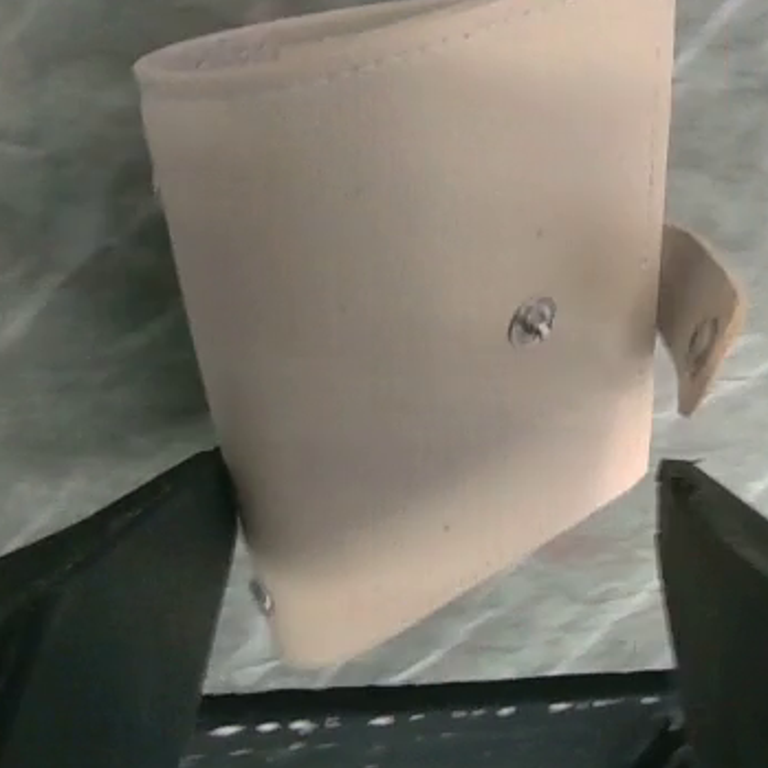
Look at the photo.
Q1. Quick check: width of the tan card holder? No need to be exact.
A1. 8 cm

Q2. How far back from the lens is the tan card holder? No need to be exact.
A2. 13 cm

